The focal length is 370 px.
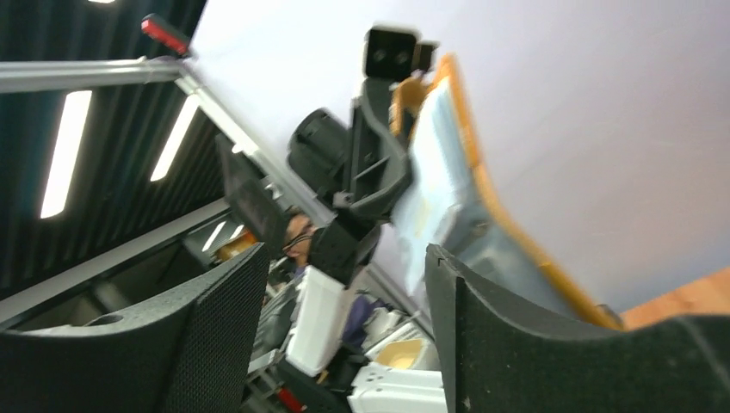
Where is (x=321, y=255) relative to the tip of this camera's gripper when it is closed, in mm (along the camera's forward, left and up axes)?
(242, 36, -34)

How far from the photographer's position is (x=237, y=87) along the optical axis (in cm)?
77.7

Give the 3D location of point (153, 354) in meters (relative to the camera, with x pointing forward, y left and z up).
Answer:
(0.067, 0.038, -0.027)

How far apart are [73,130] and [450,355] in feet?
9.290

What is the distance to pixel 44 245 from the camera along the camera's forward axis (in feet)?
9.727

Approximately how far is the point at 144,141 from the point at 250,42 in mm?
2704

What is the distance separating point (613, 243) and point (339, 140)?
0.501 m

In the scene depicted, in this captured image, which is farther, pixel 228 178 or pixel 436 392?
pixel 228 178

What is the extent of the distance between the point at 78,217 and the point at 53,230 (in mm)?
187

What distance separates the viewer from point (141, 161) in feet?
10.202

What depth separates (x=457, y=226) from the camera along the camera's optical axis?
0.474 feet

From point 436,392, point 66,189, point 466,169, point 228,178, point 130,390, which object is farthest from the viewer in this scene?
point 66,189

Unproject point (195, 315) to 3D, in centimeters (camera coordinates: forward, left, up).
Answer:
(8.4, 3.8, -2.5)

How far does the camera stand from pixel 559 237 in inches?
24.36

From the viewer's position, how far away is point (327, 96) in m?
0.695

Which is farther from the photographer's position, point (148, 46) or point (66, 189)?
point (66, 189)

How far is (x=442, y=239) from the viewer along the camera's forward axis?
152 mm

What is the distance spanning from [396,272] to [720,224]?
50.9 cm

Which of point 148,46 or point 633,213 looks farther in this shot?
point 148,46

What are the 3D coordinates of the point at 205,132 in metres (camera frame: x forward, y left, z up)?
(3.551, 1.504, 0.686)

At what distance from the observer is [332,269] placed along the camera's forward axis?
394 mm

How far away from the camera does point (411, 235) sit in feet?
0.632

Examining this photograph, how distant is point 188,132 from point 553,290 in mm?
3654

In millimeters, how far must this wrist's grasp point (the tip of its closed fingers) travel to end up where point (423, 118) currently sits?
71

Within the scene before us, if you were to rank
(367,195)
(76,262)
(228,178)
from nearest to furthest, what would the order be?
1. (367,195)
2. (228,178)
3. (76,262)

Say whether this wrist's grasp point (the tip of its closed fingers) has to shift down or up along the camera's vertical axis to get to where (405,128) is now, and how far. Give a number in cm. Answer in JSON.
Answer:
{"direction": "up", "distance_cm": 6.2}

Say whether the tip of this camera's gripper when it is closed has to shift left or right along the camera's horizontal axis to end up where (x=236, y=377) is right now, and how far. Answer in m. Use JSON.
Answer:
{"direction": "left", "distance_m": 0.031}
